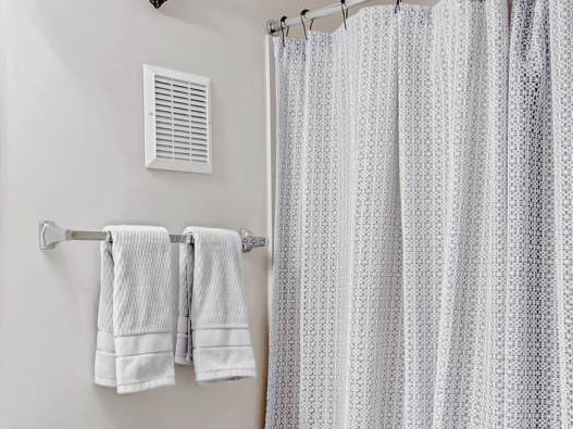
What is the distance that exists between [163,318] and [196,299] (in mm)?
125

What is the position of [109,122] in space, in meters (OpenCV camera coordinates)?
(-0.38, -0.20, 1.54)

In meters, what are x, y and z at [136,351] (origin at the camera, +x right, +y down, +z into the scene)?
(-0.31, 0.28, 1.43)

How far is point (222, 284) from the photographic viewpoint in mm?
1658

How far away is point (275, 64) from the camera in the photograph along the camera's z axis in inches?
78.4

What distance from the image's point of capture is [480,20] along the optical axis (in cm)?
165

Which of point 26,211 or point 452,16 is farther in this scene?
point 452,16

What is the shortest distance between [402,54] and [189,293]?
2.39ft

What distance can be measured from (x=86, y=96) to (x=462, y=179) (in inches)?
31.8

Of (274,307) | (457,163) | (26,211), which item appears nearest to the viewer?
(26,211)

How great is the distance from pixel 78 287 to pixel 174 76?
22.2 inches

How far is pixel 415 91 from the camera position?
1.74 m

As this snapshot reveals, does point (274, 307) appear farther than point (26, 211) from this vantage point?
Yes

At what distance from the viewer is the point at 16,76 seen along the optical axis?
53.6 inches

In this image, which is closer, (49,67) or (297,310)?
(49,67)

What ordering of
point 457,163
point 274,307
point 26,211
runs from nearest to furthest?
point 26,211, point 457,163, point 274,307

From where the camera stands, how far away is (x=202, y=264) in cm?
164

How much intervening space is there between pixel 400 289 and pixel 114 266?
27.1 inches

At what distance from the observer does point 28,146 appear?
137 centimetres

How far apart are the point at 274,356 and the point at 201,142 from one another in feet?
1.93

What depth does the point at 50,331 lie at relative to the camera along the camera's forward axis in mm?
1377

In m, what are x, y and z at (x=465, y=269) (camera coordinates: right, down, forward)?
(0.37, 0.12, 1.62)

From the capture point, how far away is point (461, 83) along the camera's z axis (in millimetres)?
1634
